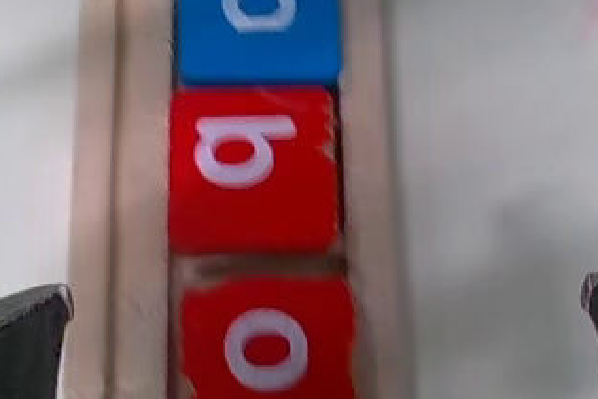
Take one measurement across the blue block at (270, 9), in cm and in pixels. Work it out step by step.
True size ~ 3.2 cm
Endpoints: (176, 9), (337, 9)
Apparent size = 337 - 176 = 161 px
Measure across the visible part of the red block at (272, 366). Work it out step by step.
True size ~ 3.0 cm
Endpoints: (182, 368), (351, 365)
Apparent size = sqrt((351 - 182)**2 + (368 - 365)**2) = 169 px
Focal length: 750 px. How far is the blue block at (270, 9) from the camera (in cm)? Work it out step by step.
Depth = focal length * true size / apparent size = 750 * 3.2 / 161 = 14.9 cm
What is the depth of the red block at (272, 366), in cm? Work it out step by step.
Depth = focal length * true size / apparent size = 750 * 3.0 / 169 = 13.3 cm
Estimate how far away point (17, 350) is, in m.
0.084
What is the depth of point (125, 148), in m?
0.155
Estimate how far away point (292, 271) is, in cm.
14.2
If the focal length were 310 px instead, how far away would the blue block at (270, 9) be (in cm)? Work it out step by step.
Depth = focal length * true size / apparent size = 310 * 3.2 / 161 = 6.2 cm
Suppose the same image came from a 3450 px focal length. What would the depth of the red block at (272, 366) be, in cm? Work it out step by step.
Depth = focal length * true size / apparent size = 3450 * 3.0 / 169 = 61.2 cm
